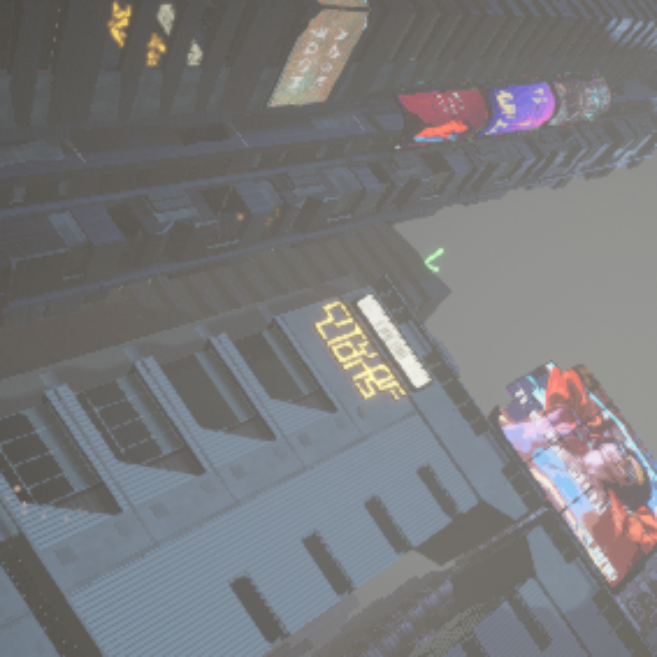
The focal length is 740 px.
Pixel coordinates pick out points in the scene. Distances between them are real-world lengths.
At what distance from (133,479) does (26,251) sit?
14625 millimetres

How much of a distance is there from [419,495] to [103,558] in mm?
23320

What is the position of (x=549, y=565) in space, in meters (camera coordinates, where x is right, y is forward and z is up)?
(18.31, 57.46, -19.66)

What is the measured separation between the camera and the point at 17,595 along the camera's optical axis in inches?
1634

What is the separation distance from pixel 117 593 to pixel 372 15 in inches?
1698

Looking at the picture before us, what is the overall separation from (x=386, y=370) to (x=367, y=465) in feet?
30.5

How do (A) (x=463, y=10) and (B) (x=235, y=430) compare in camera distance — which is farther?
(A) (x=463, y=10)

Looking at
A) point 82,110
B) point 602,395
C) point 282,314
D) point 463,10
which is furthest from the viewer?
point 602,395

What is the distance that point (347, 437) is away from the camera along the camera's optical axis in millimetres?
56668

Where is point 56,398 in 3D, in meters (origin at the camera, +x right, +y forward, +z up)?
(-16.39, 49.38, -4.81)

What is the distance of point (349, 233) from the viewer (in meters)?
71.0

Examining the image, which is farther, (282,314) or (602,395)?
(602,395)

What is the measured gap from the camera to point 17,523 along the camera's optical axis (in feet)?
142

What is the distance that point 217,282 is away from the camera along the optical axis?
263 ft

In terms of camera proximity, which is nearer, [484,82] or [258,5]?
[258,5]

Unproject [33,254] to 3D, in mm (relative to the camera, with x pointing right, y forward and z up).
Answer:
(-16833, 48821, 3744)

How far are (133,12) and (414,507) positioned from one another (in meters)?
35.9

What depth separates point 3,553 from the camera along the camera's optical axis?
4505cm

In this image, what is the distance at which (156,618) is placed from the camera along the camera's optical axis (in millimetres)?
43449

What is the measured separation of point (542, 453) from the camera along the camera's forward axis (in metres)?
64.3

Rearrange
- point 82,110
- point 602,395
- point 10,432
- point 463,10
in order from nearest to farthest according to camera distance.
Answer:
point 10,432, point 82,110, point 463,10, point 602,395

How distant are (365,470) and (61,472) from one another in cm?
2059

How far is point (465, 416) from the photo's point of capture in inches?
2564
